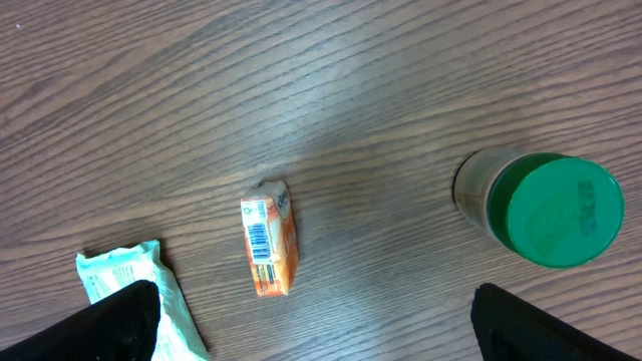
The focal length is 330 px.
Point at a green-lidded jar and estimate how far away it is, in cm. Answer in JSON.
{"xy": [543, 199], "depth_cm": 18.2}
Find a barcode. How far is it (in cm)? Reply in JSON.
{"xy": [257, 231], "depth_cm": 22.1}
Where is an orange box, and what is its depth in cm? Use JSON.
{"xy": [266, 210], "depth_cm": 21.9}
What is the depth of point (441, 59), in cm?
24.9
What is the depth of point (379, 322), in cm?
28.7
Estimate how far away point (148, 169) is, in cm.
27.1
